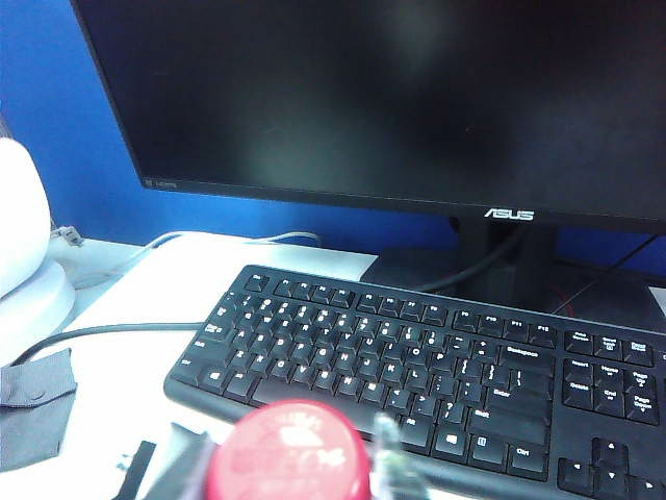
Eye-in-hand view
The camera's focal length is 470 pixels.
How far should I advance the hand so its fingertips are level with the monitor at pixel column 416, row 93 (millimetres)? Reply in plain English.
Counting only the direction the gripper points, the monitor at pixel column 416, row 93 is ahead of the jaw tips by 235 mm.
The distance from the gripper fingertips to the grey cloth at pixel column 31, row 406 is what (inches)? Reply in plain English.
Measured at the fingertips, my distance to the grey cloth at pixel column 31, row 406 is 15.0 in.
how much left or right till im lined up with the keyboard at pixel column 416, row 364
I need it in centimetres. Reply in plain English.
The arm's lateral step to align the jaws with the keyboard at pixel column 416, row 364 is 6.4 cm to the right.
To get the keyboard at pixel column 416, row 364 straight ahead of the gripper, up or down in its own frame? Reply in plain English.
In the gripper's frame, pointing straight at the keyboard at pixel column 416, row 364 requires the gripper to move down.
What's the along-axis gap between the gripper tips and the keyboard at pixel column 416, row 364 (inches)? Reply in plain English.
The remaining forward travel before the fingers are even with the keyboard at pixel column 416, row 364 is 7.8 in.
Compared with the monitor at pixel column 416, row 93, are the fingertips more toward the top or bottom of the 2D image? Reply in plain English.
The fingertips are closer to the bottom edge than the monitor at pixel column 416, row 93.
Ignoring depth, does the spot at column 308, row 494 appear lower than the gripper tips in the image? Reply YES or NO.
YES.
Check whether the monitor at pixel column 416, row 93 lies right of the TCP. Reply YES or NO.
YES
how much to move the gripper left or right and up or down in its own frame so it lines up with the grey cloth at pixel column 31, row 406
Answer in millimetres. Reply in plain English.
To line the gripper up with the grey cloth at pixel column 31, row 406 in its own frame, it should move 242 mm to the left and 226 mm down.
